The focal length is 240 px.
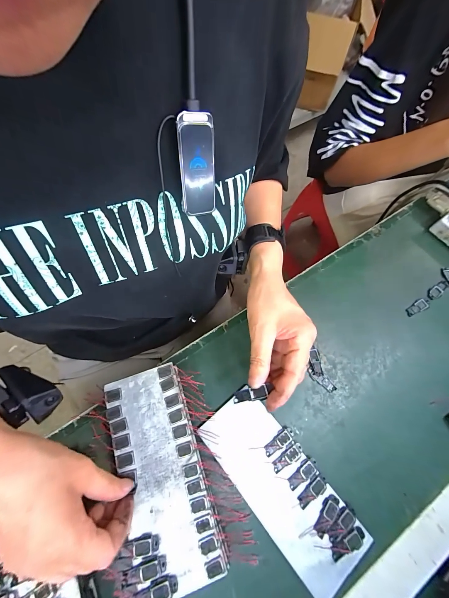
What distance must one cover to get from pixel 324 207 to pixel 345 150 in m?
0.273

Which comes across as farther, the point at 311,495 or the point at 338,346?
the point at 338,346

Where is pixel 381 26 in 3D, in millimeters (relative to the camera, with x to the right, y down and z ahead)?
(278, -483, 433)

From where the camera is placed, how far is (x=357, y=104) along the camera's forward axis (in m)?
0.472

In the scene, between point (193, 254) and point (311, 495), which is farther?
point (311, 495)

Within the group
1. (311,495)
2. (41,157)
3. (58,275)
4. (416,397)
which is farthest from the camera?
(416,397)

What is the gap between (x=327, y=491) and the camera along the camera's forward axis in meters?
0.268

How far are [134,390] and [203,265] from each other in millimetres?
166

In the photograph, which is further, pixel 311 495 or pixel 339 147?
pixel 339 147

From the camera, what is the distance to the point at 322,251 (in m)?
0.784

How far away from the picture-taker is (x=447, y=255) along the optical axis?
387mm

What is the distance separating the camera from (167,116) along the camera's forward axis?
0.515ft

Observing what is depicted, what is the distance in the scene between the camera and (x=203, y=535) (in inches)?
9.17

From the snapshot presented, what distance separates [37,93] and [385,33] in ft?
1.935

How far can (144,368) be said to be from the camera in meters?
0.447

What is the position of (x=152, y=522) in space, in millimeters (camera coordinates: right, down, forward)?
(-69, 217, 236)

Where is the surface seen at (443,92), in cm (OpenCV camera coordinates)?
(41.1, -38.8, 45.8)

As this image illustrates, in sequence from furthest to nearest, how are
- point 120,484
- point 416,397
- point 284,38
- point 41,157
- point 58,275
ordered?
point 416,397
point 120,484
point 284,38
point 58,275
point 41,157

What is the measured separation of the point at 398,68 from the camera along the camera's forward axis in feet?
1.343

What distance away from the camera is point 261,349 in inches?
9.68

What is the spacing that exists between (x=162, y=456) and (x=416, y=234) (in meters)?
0.490

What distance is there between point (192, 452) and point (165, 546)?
80 millimetres

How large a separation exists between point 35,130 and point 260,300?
0.678 ft
